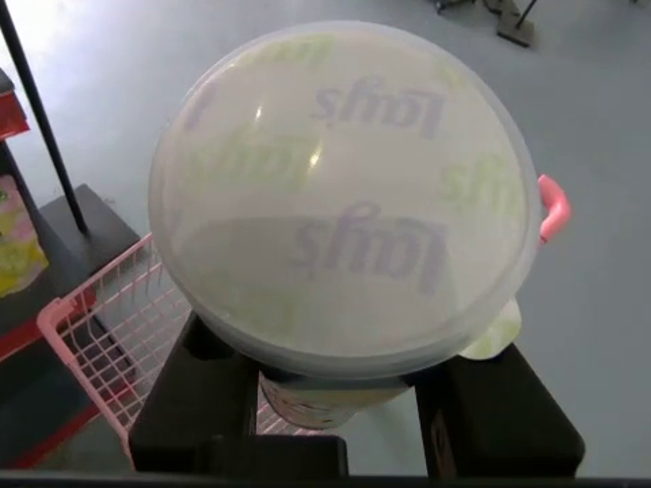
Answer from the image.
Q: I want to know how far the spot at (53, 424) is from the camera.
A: Approximately 0.971 meters.
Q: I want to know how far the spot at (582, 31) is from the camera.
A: Approximately 2.942 meters.
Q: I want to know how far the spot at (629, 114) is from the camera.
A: Approximately 2.510 meters.
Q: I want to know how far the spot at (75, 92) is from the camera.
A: Approximately 1.695 meters.
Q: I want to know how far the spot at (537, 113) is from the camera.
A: Approximately 2.326 meters.
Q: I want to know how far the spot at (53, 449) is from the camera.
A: Approximately 0.992 meters.
